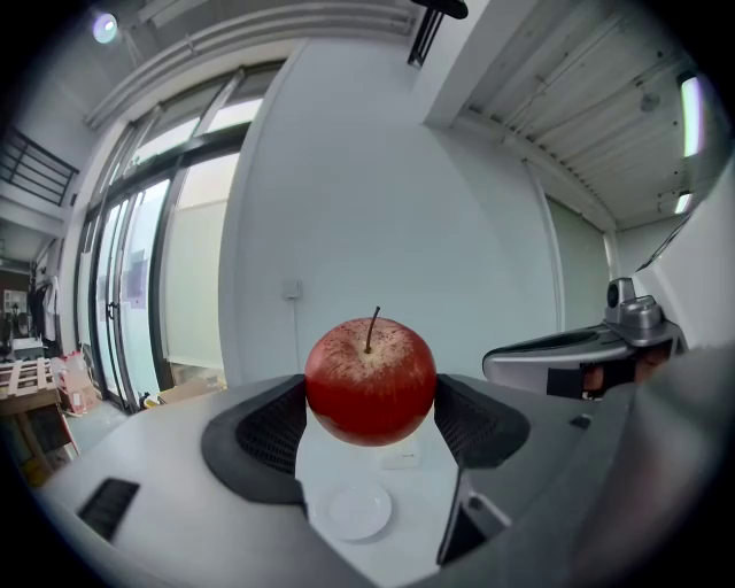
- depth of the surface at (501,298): 886 mm
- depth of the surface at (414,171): 845 mm
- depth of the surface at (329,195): 766 mm
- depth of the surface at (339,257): 760 mm
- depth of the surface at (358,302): 761 mm
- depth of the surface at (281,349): 701 mm
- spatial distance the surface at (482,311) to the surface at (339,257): 810 mm
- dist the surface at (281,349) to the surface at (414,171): 1141 mm
